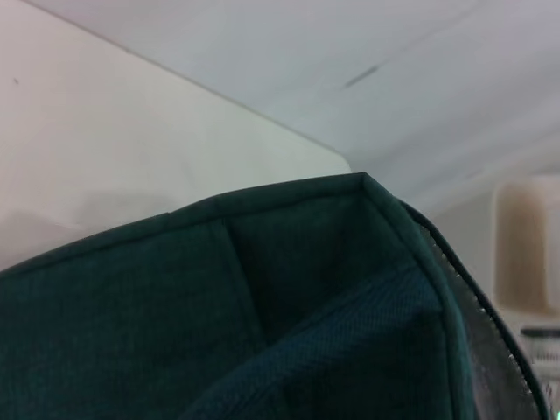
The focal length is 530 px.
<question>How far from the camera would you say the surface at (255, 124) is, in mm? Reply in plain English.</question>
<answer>Seen from the camera, the surface at (255, 124) lies at a depth of 656 millimeters.</answer>
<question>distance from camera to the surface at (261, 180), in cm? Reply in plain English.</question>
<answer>From where the picture was taken, the surface at (261, 180) is about 60.8 centimeters away.</answer>
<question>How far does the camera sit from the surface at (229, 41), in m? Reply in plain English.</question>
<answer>The surface at (229, 41) lies at roughly 0.510 meters from the camera.</answer>
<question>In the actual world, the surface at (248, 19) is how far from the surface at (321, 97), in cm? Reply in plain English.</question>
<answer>The Euclidean distance from the surface at (248, 19) to the surface at (321, 97) measures 20.7 centimeters.</answer>
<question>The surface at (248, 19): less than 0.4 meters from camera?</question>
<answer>nope</answer>
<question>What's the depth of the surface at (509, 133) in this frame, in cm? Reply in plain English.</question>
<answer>The surface at (509, 133) is at a depth of 106.7 centimeters.</answer>
